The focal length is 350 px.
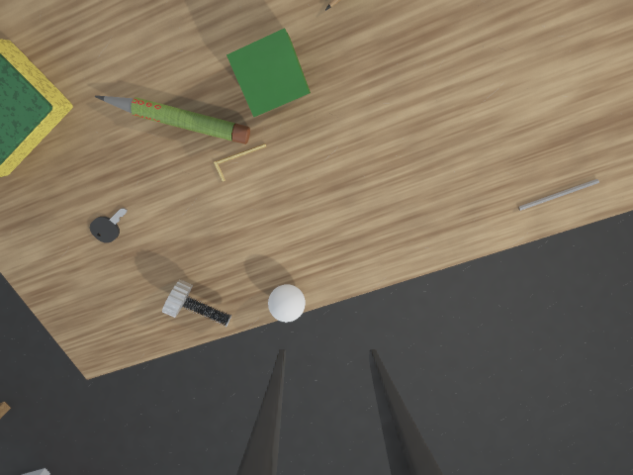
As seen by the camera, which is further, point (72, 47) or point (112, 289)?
point (112, 289)

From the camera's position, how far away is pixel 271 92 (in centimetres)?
27.7

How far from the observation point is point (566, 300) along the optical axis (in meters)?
1.35

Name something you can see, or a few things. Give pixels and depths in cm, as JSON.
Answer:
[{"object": "ball", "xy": [286, 303], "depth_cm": 36.4}, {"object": "marker", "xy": [181, 118], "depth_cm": 31.5}, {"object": "cube", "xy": [269, 72], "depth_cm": 27.1}, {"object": "hex key", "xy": [234, 156], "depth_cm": 34.1}, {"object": "bolt", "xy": [182, 300], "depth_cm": 36.8}]

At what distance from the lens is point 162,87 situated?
0.32 metres

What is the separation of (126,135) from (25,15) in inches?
4.63

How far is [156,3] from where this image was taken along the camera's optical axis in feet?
0.97

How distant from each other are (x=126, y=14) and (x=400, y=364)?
1.47 metres

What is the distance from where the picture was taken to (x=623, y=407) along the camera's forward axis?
1558 mm

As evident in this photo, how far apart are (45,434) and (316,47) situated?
7.033ft

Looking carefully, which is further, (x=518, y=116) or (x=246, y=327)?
(x=246, y=327)

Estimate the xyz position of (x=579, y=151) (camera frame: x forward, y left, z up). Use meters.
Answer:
(0.339, -0.251, 0.082)

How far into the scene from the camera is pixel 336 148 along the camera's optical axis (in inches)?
13.39

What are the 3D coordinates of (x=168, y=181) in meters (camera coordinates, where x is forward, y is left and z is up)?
(0.354, 0.148, 0.056)

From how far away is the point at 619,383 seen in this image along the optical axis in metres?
1.51

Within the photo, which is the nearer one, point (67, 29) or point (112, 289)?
point (67, 29)

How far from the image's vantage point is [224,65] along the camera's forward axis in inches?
12.33

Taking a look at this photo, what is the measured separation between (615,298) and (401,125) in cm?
150.2
